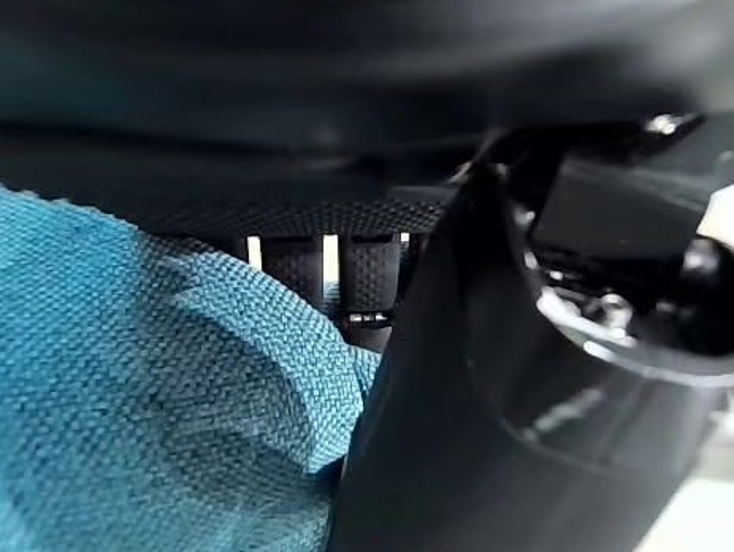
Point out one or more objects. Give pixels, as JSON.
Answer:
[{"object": "teal cloth", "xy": [26, 441]}]

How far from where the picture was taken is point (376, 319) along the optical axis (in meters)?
0.100

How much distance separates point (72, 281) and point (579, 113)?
0.086 metres

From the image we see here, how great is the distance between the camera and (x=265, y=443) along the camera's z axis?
0.083 m

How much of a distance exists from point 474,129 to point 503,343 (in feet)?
0.091

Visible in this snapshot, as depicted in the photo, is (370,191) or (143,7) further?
(370,191)

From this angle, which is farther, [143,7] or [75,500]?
[75,500]

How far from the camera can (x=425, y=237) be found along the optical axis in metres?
0.088

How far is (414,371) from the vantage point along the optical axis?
0.240 feet

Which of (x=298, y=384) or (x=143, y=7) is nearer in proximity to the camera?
(x=143, y=7)

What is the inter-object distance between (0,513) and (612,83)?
11.4 cm

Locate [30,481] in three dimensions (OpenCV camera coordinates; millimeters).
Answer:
(-57, 35, 79)

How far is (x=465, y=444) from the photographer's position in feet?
0.225

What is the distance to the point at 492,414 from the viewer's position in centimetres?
6.5

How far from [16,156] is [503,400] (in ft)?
0.241

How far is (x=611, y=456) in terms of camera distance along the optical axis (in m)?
0.062

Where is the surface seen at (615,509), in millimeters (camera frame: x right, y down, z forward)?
(34, 32, 67)

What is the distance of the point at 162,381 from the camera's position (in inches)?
3.15
